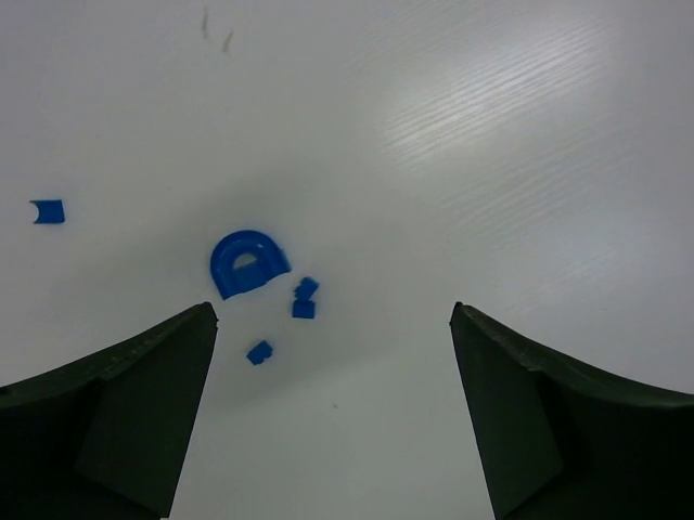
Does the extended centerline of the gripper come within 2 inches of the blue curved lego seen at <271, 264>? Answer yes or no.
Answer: no
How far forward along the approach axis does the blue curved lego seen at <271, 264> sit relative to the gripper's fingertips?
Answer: 3.9 inches
